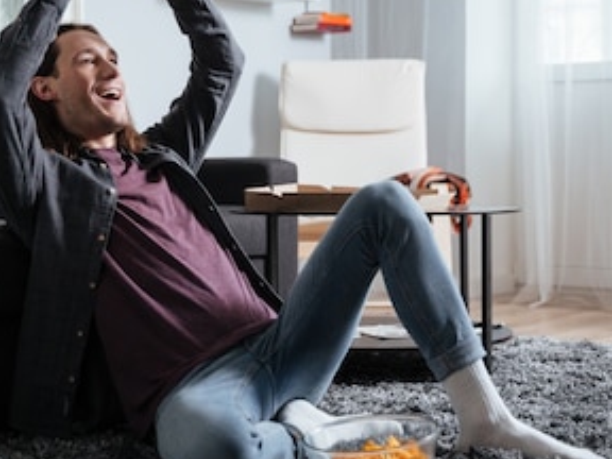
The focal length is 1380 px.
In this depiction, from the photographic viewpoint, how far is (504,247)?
534cm

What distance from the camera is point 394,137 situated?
484 cm

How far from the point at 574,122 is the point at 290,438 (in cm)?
321

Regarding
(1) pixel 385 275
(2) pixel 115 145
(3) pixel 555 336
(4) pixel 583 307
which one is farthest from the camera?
(4) pixel 583 307

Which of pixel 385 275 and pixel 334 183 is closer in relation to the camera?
pixel 385 275

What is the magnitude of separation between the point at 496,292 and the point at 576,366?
1983 millimetres

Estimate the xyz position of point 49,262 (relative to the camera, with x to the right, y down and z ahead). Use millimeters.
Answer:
(-439, 56, 2378)

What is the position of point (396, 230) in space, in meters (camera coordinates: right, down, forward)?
(0.14, 0.00, 2.12)

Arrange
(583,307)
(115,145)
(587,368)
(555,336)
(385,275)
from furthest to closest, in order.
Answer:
1. (583,307)
2. (555,336)
3. (587,368)
4. (115,145)
5. (385,275)

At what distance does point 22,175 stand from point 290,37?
3029mm

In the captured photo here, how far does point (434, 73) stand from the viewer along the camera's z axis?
5.31 meters

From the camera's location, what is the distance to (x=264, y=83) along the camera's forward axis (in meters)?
5.13

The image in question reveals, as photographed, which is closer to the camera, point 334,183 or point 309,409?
point 309,409

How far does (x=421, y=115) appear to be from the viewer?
489cm

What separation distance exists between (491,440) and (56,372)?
2.50 ft

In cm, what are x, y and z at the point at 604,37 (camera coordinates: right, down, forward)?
(108, -70, 494)

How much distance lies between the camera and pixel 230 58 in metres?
2.66

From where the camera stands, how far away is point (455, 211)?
121 inches

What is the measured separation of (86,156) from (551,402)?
1.09 metres

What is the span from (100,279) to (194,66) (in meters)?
0.52

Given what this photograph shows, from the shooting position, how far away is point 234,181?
12.6 feet

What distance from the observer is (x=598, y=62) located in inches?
197
